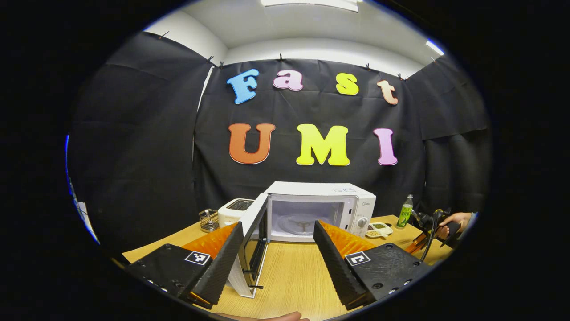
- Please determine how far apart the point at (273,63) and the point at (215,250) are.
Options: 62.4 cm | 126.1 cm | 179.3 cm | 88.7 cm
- 126.1 cm
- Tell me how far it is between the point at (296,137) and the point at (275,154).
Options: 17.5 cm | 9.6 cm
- 17.5 cm
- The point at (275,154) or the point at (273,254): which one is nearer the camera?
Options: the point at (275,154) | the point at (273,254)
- the point at (273,254)
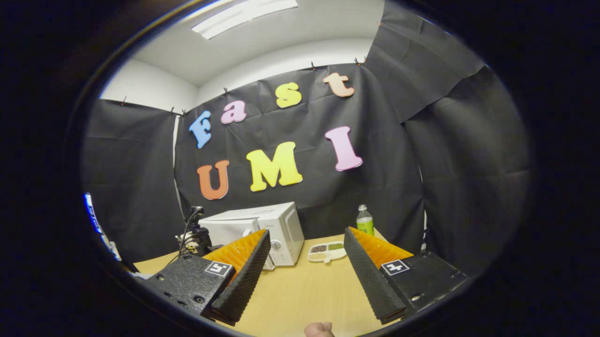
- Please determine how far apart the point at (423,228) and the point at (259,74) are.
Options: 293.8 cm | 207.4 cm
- 207.4 cm
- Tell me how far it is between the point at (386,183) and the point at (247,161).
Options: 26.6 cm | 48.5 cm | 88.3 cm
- 88.3 cm
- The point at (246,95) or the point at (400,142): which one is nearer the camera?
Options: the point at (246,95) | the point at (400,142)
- the point at (400,142)
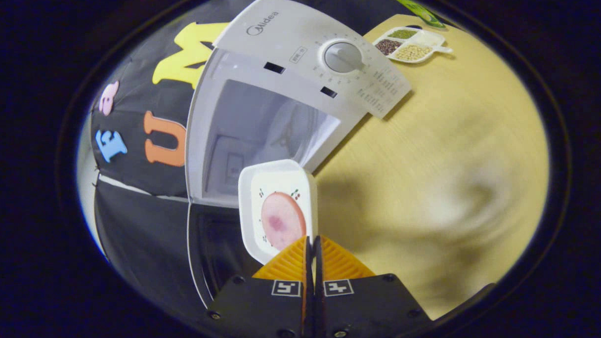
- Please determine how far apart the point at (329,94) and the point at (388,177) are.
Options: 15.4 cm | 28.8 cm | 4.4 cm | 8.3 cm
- 15.4 cm
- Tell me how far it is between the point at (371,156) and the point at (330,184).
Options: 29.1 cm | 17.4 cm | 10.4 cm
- 10.4 cm
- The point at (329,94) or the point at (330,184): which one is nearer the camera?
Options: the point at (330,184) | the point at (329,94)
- the point at (329,94)
